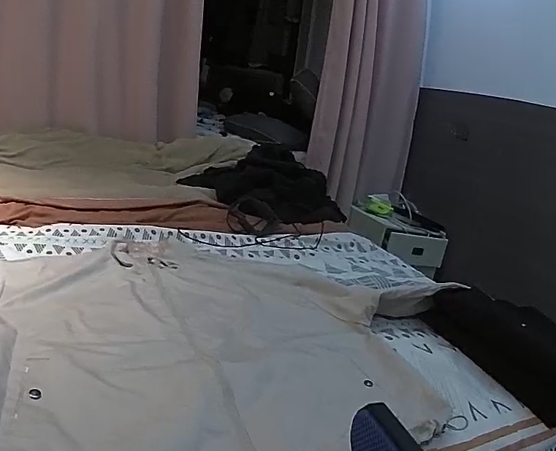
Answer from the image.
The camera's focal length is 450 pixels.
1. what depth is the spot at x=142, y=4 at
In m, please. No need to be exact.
1.67m
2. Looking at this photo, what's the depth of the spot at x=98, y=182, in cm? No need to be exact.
137cm
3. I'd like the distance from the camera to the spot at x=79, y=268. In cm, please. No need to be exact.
82cm
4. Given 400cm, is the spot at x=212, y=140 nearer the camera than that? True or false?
true
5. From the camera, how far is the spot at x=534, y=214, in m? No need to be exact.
1.77m
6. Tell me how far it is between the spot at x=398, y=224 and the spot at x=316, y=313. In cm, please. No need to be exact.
136cm
